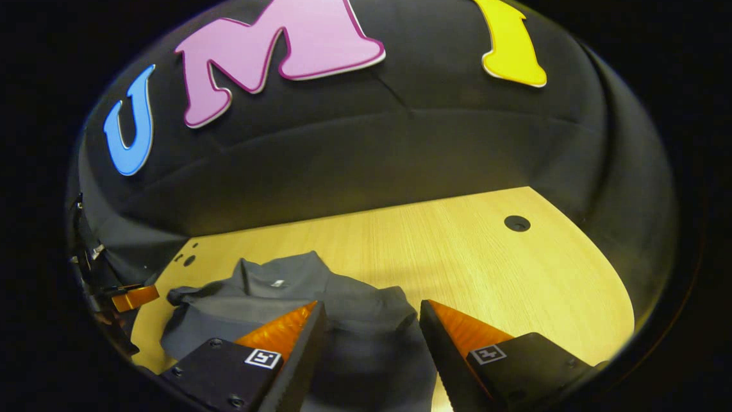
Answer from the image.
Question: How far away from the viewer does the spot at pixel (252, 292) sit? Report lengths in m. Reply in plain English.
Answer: Looking through the camera, the spot at pixel (252, 292) is about 0.302 meters away.

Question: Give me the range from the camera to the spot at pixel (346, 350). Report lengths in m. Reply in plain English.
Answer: Looking through the camera, the spot at pixel (346, 350) is about 0.176 meters away.

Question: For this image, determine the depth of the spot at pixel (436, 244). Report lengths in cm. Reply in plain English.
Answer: Relative to the camera, the spot at pixel (436, 244) sits at a depth of 32.7 centimeters.

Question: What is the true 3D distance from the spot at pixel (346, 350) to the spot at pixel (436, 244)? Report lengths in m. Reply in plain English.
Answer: The Euclidean distance from the spot at pixel (346, 350) to the spot at pixel (436, 244) measures 0.233 meters.

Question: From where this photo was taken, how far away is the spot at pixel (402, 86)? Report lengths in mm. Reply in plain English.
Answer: The spot at pixel (402, 86) has a depth from the camera of 260 millimeters.

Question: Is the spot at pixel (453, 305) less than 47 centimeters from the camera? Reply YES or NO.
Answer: YES

